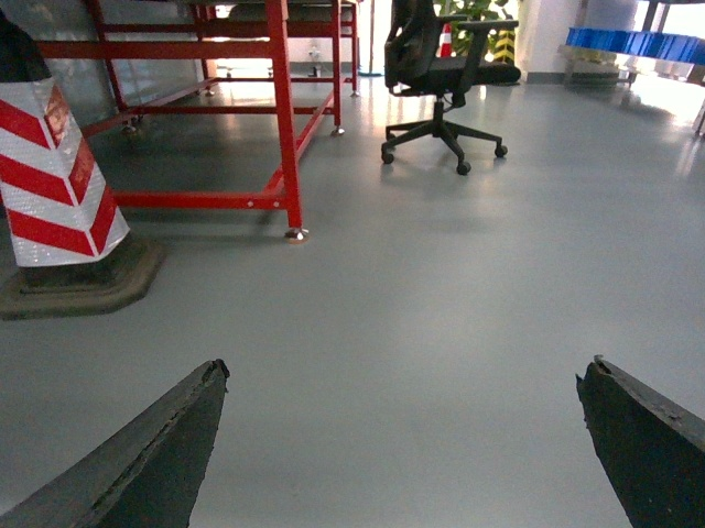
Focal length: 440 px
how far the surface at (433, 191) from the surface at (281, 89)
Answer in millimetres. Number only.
823
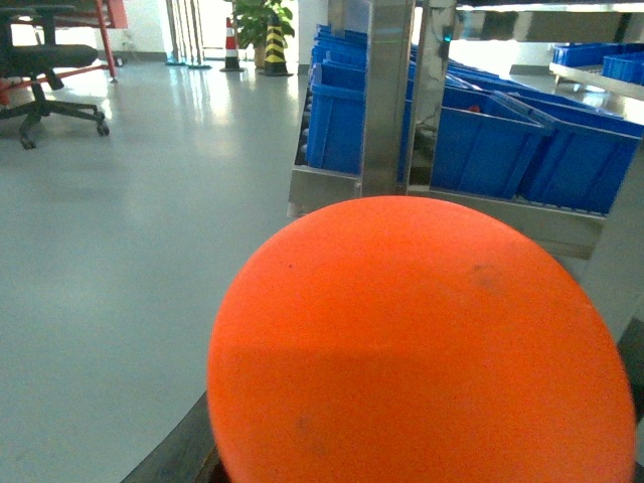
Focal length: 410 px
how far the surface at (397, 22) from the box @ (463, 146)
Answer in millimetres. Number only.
298
